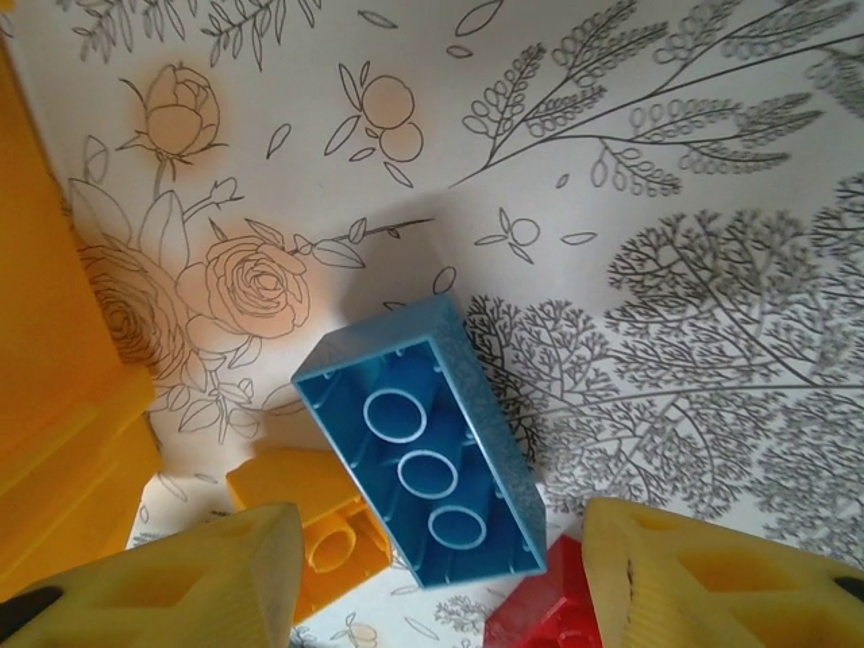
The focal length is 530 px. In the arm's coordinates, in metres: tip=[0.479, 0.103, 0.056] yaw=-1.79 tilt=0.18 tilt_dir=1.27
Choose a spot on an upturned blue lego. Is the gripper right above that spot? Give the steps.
Upturned blue lego: at (421, 446)
Going straight down, the gripper lands at: (455, 464)
Error right in the image ~ -0.007 m
Error up in the image ~ 0.004 m
Image right, in the arm's axes = (cos(yaw), sin(yaw)) = (cos(-1.79), sin(-1.79)) = (-0.217, -0.976)
Image up, in the arm's axes = (-sin(yaw), cos(yaw)) = (0.976, -0.217)
Move = error right * image right + error up * image up = -0.007 * (-0.217, -0.976) + 0.004 * (0.976, -0.217) = (0.005, 0.006) m
Target = tip + move = (0.479, 0.103) + (0.005, 0.006) = (0.484, 0.109) m
Distance to move = sqrt(0.005**2 + 0.006**2) = 0.008 m
Lined up (within 0.02 m)? 0.008 < 0.02, so yes
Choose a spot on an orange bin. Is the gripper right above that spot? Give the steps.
Orange bin: at (41, 336)
Going straight down, the gripper lands at: (455, 464)
Error right in the image ~ -0.091 m
Error up in the image ~ 0.023 m
Image right, in the arm's axes = (cos(yaw), sin(yaw)) = (cos(-1.79), sin(-1.79)) = (-0.217, -0.976)
Image up, in the arm's axes = (-sin(yaw), cos(yaw)) = (0.976, -0.217)
Move = error right * image right + error up * image up = -0.091 * (-0.217, -0.976) + 0.023 * (0.976, -0.217) = (0.042, 0.084) m
Target = tip + move = (0.479, 0.103) + (0.042, 0.084) = (0.521, 0.187) m
Distance to move = sqrt(0.042**2 + 0.084**2) = 0.094 m
Lined up (within 0.02 m)? 0.094 >= 0.02, so no
